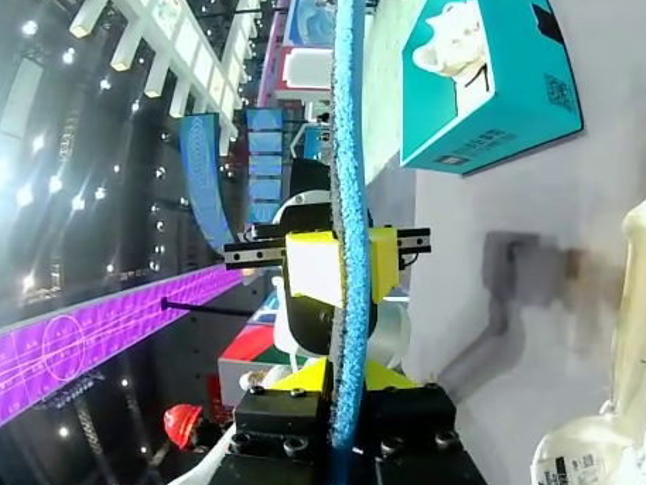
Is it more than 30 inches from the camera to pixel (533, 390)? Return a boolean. False
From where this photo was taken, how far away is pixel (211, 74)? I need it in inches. 290.4 inches.
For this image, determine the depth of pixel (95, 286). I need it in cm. 526.1 centimetres.
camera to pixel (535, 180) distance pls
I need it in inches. 13.6 inches.
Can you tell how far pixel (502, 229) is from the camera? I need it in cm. 43.8 centimetres.
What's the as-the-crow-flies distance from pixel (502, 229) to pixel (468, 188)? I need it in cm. 15.7 centimetres.
